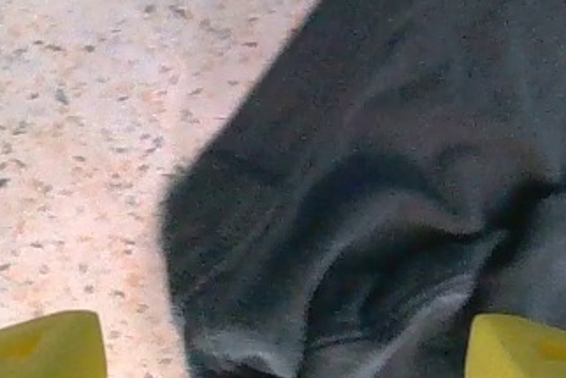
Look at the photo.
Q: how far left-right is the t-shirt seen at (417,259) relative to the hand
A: right by 4 centimeters
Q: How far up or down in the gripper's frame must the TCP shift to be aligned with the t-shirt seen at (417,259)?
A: down by 7 centimeters
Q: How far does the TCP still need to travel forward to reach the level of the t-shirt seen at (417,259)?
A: approx. 10 centimeters
